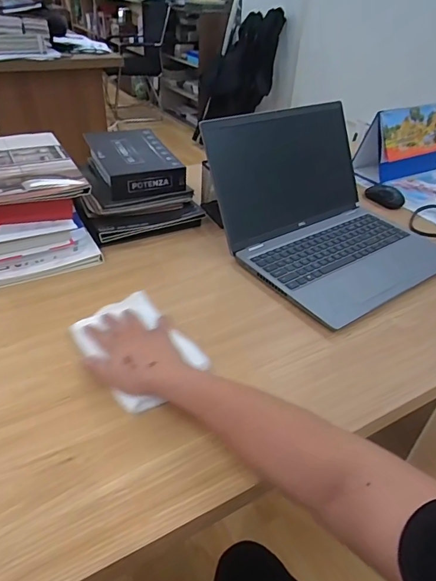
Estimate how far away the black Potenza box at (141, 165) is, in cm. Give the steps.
Opposite edges: (95, 167), (186, 168)
Real span: about 18.3 cm
Apparent span = sqrt((186 - 95)^2 + (168 - 167)^2) = 91 px
Focal length: about 430 px
Distance from the camera = focal length * real span / apparent span = 430 * 18.3 / 91 = 86.5 cm
